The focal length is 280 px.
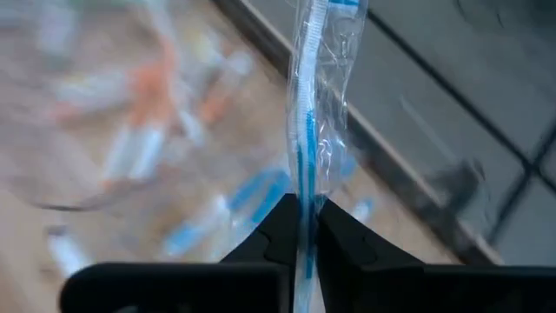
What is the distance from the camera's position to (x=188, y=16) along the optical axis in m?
0.354

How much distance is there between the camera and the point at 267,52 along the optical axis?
358mm

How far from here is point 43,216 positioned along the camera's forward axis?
0.792ft

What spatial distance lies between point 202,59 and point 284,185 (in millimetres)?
178

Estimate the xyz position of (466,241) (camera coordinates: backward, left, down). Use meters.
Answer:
(-0.329, -0.223, 0.098)

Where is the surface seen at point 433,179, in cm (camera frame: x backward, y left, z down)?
(-36.3, -20.1, 2.8)

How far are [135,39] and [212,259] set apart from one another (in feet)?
0.855

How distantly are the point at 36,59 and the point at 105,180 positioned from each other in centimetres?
15.3

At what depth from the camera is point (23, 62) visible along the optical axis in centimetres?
28.5

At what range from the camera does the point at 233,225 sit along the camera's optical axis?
27.4 cm

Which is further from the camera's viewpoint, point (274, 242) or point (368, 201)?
point (368, 201)

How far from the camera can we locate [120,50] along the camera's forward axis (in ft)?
1.031

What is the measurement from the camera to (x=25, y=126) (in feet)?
0.866

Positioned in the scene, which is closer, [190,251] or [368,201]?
[190,251]

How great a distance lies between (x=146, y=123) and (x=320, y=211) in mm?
250

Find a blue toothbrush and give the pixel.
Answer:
[309,129]

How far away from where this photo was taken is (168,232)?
26.0 cm

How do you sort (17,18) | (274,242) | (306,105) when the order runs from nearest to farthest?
(274,242) < (306,105) < (17,18)
